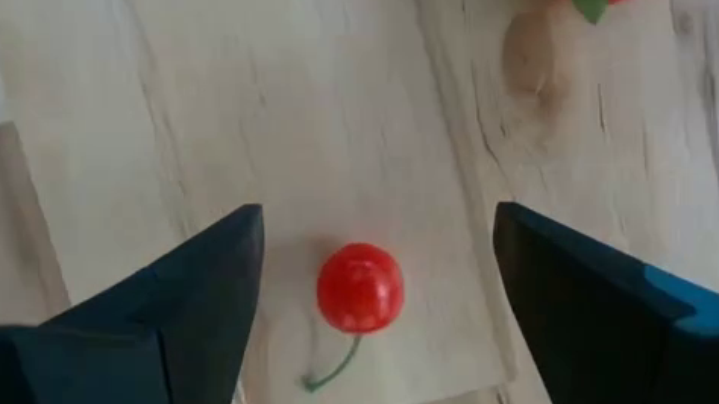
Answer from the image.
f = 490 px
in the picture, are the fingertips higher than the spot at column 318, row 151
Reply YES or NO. NO
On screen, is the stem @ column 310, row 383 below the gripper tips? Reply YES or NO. YES
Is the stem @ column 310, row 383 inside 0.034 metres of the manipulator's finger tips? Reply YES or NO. NO
